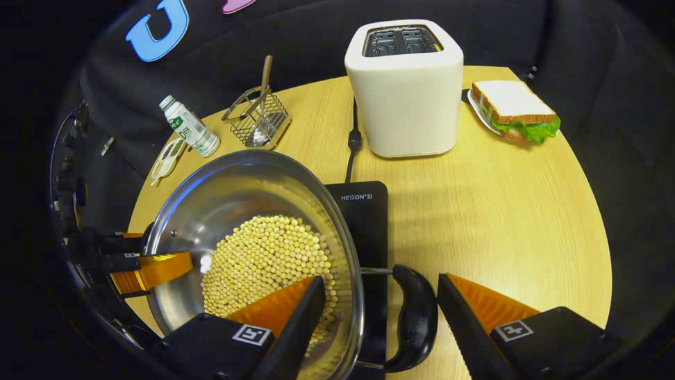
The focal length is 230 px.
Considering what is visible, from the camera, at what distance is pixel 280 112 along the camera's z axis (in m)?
0.417

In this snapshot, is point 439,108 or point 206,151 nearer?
point 439,108

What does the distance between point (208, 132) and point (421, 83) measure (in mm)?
504

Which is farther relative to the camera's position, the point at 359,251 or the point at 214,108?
the point at 214,108

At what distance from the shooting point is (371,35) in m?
0.243

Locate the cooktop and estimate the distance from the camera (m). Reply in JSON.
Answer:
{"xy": [364, 221], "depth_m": 0.220}

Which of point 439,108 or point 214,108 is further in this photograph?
point 214,108

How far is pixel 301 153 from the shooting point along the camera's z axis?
1.270 ft

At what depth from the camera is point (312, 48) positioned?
0.532 m

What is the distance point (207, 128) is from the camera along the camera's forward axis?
0.474 meters

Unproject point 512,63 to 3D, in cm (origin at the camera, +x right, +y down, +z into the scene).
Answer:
(56.4, -49.4, 46.2)

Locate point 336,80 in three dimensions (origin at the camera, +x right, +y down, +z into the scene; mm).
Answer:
(-14, -311, 502)

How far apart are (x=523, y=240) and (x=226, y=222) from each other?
1.139 feet

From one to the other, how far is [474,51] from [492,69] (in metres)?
0.207

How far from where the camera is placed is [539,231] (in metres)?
0.177

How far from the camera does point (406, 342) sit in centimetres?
9.6

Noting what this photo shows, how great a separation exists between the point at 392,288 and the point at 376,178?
0.546ft

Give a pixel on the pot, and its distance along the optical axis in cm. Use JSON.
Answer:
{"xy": [253, 262], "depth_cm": 21.0}

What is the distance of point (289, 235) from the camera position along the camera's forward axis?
0.211 meters
